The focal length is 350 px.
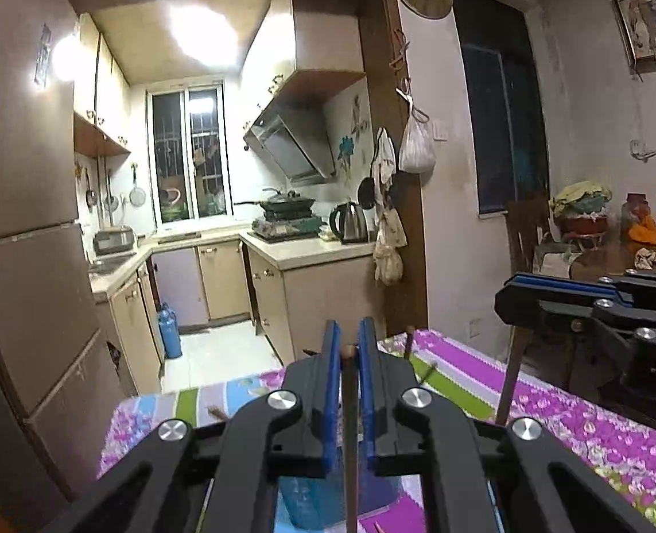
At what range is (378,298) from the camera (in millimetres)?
1786

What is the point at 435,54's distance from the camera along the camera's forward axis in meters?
1.368

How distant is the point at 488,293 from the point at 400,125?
3.160ft

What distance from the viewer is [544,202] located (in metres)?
1.756

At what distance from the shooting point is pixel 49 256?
0.680 m

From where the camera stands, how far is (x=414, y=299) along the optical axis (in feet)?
5.235

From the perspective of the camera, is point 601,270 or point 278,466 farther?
point 601,270

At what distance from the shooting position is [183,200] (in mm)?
3196

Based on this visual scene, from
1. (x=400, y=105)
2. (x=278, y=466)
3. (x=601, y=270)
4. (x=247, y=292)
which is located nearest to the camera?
(x=278, y=466)

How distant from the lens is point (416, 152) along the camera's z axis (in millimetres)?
1341

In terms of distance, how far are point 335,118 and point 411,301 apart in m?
1.223

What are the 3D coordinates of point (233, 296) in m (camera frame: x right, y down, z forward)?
(-0.810, 0.256, 2.943)

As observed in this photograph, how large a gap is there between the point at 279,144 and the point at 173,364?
1769mm

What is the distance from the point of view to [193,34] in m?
1.986

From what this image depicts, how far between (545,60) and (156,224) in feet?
11.384

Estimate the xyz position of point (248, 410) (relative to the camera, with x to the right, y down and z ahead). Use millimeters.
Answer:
(-19, 33, 75)

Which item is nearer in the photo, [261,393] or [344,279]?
[261,393]

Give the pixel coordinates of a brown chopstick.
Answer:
(350, 470)

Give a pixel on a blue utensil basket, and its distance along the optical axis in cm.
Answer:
[314, 504], 32.6 cm
